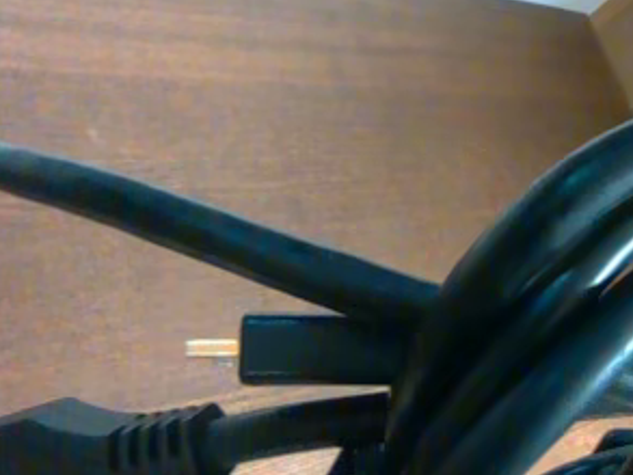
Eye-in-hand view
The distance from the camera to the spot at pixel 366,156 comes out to 0.612 metres.
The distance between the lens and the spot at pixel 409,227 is 0.602 metres.
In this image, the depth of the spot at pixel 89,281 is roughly 0.457 metres.
